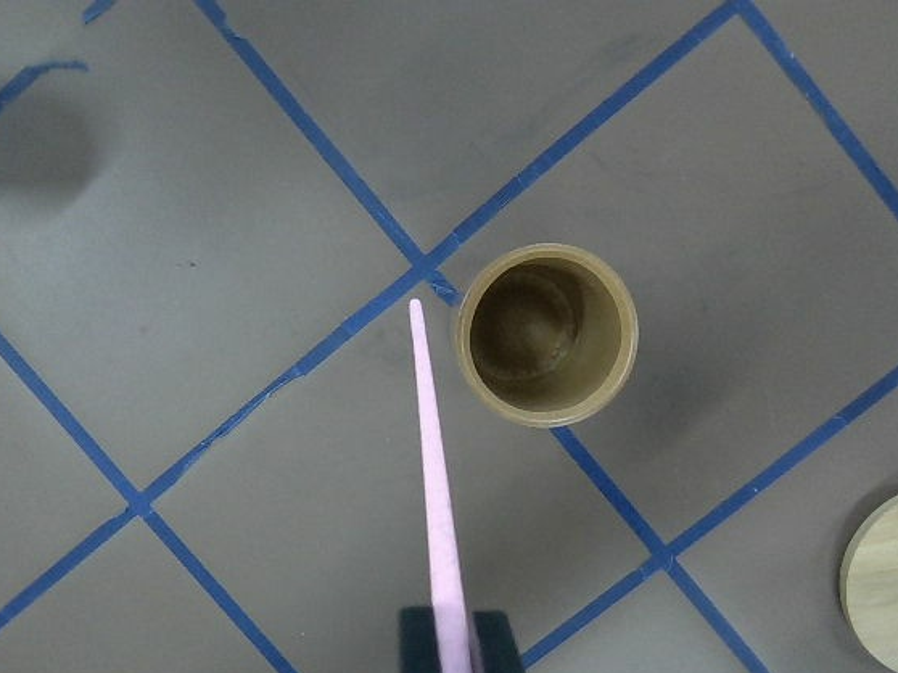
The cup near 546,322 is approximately 3.3in in width.
